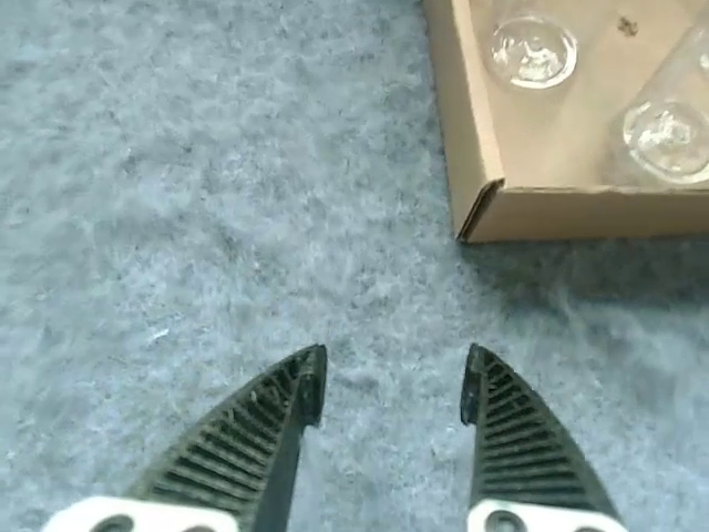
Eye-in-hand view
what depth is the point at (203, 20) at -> ~20.1 centimetres
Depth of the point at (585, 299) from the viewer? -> ~16.8 centimetres
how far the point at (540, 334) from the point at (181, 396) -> ~11.5 centimetres
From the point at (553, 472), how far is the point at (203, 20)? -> ~20.2 centimetres
